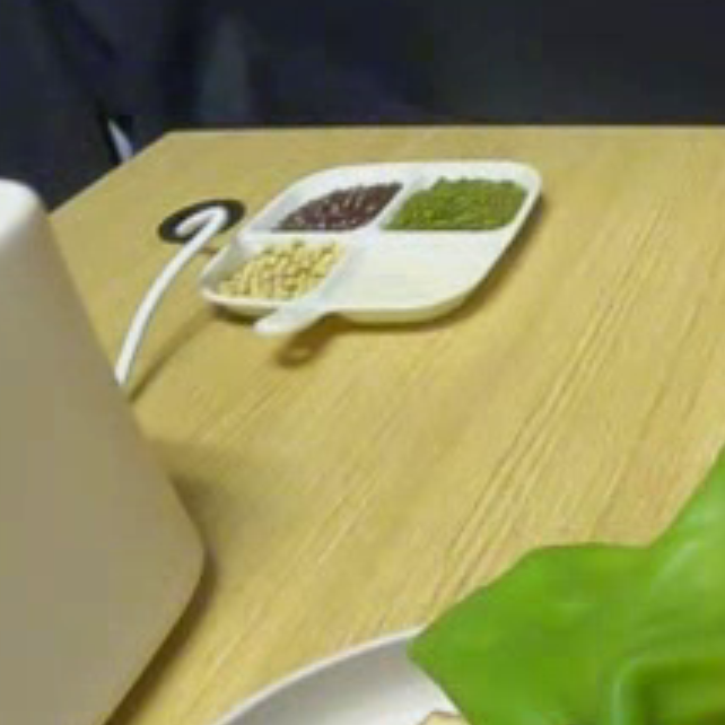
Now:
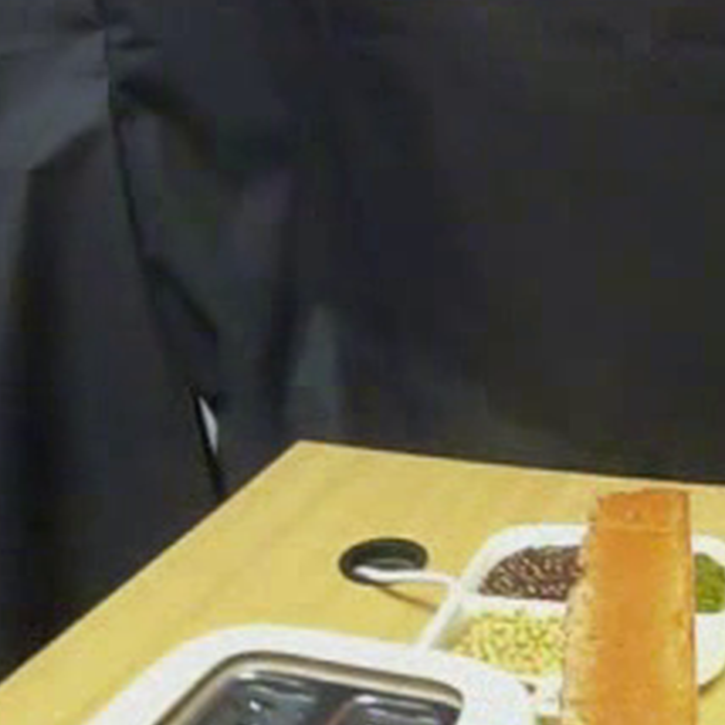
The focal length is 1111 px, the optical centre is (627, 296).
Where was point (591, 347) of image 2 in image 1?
[461, 21]
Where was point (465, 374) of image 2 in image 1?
[354, 68]
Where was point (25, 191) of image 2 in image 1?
out of view
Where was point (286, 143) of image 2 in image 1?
out of view
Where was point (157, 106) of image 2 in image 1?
out of view
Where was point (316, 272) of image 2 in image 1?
out of view
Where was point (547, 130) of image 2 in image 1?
out of view
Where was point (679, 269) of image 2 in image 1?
out of view
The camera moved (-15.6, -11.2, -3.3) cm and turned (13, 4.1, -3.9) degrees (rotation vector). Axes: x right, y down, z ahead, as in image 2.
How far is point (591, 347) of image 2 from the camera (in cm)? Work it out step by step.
In image 1: (461, 21)
Lens distortion: too large to triangulate
Depth ≈ 91.7 cm
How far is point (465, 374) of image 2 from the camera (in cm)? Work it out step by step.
In image 1: (354, 68)
Lens distortion: too large to triangulate
Depth ≈ 98.2 cm
